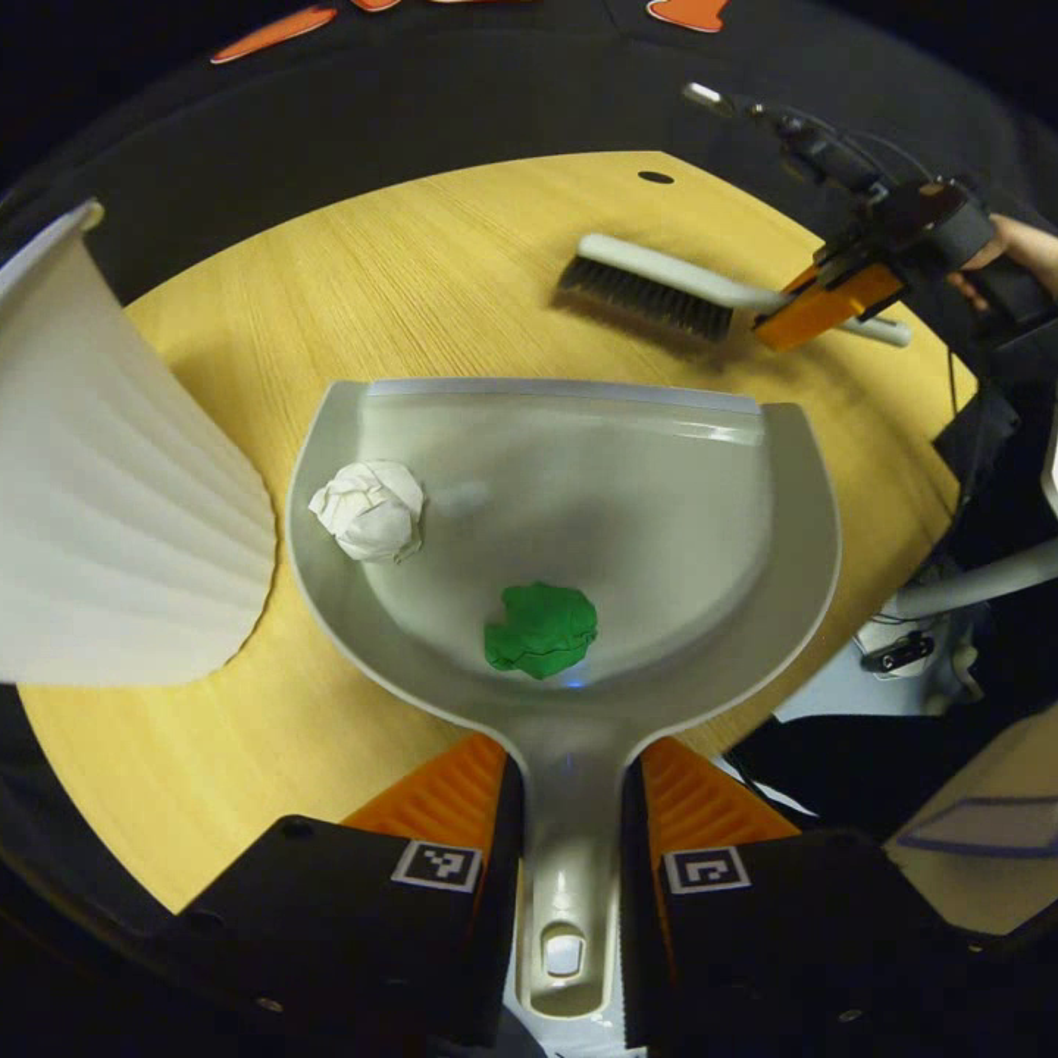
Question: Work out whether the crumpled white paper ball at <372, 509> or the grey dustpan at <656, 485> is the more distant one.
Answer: The grey dustpan, I'd say.

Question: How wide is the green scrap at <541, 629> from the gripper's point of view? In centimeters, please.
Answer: It's about 3.6cm across.

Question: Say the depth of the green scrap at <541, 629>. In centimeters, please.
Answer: I'd say 14.9cm.

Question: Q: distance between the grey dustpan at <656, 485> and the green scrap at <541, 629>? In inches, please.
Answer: About 2.8in apart.

